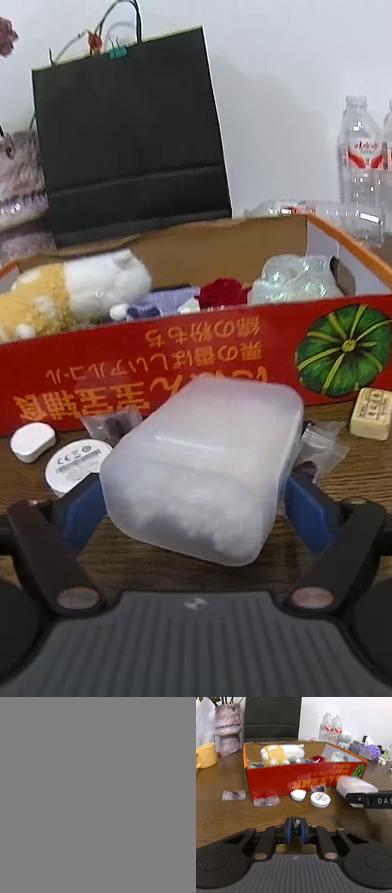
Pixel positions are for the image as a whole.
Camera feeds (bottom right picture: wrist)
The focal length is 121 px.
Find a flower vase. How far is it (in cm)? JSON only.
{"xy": [227, 729], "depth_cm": 41.4}
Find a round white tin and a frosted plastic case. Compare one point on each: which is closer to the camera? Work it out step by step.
Round white tin: at (320, 799), depth ≈ 23.7 cm
Frosted plastic case: at (353, 784), depth ≈ 20.9 cm
Depths: 20.9 < 23.7
Answer: frosted plastic case
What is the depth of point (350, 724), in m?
0.687
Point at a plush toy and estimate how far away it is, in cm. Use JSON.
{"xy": [281, 755], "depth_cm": 26.9}
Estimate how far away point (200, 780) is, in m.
0.280
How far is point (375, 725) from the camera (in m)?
0.733
